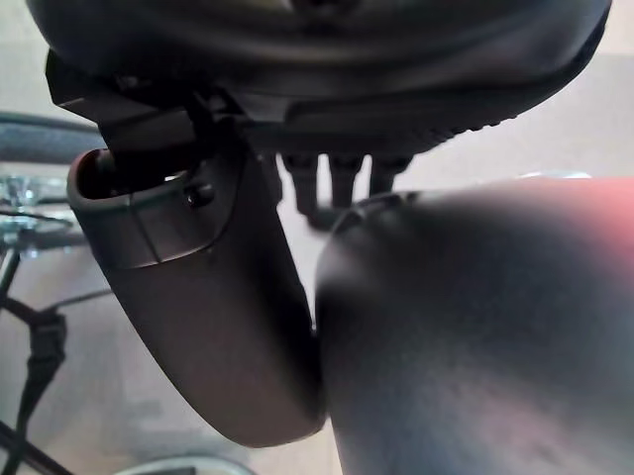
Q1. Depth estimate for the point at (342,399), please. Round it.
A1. 3 inches

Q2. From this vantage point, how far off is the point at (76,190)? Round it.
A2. 2 inches

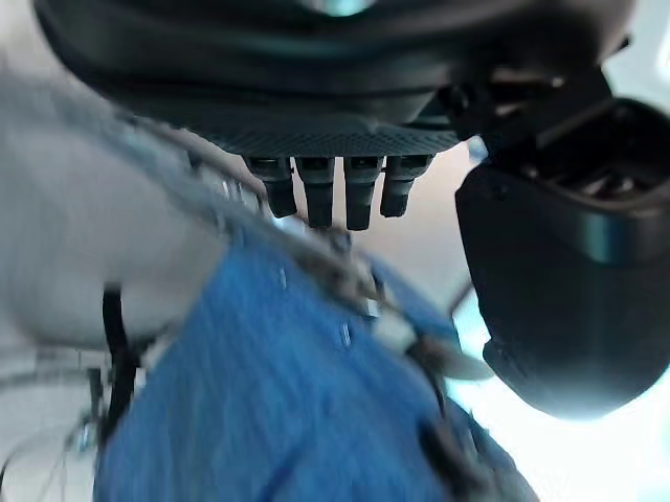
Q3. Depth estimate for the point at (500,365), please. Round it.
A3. 4 inches

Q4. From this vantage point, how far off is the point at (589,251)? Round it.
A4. 2 inches

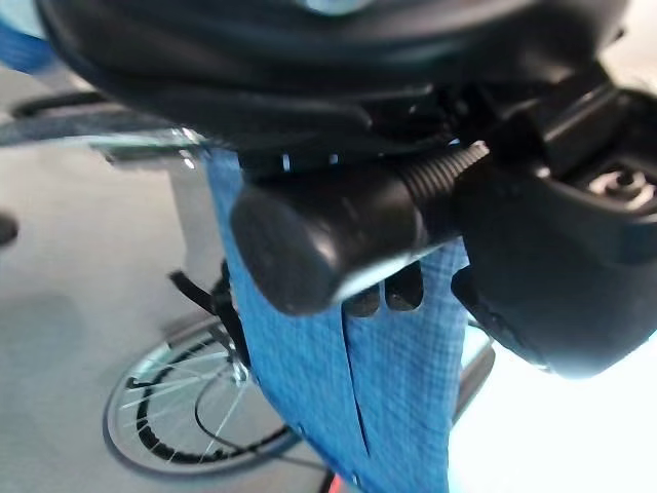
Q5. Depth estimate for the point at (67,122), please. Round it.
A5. 8 inches

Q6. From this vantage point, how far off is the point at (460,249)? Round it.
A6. 5 inches

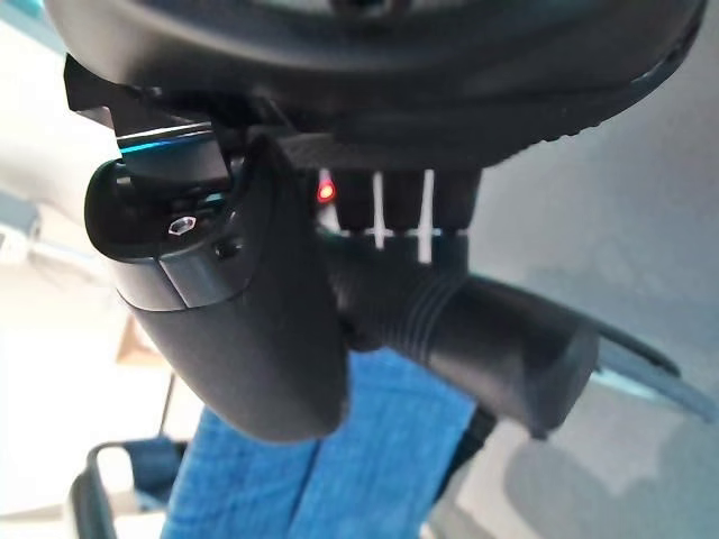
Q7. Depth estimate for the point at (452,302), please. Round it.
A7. 4 inches

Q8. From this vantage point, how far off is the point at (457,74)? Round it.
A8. 2 inches

